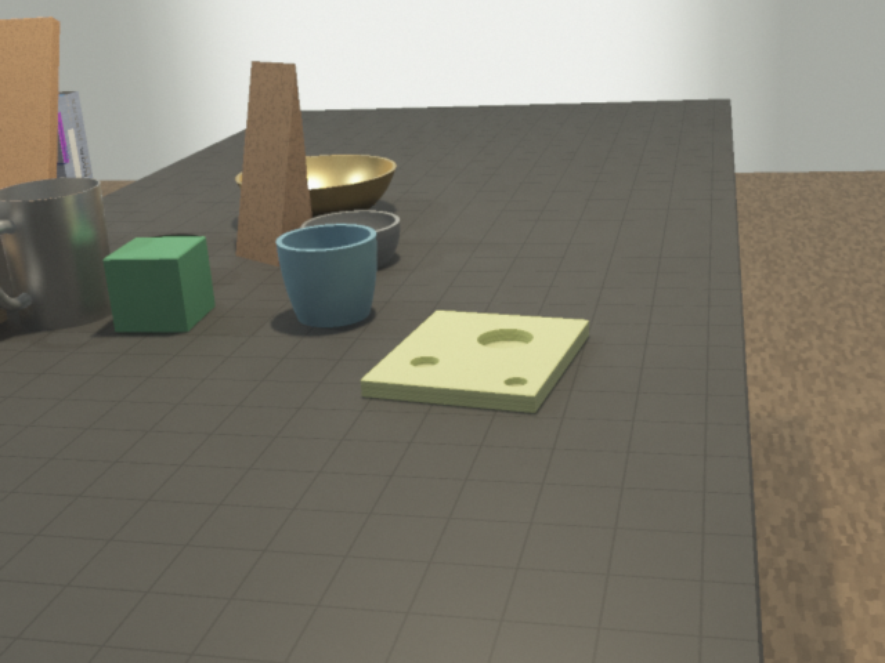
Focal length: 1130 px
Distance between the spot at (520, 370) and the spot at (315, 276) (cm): 19 centimetres
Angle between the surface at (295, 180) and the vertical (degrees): 0 deg
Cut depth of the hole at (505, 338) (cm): 1 centimetre
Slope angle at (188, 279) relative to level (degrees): 90 deg
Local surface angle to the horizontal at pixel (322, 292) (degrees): 81 deg
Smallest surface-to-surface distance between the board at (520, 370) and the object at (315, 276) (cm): 5 centimetres
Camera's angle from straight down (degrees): 70 deg
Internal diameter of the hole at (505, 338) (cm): 4 centimetres
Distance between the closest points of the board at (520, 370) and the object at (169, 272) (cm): 18 centimetres
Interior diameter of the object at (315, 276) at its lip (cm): 7 centimetres
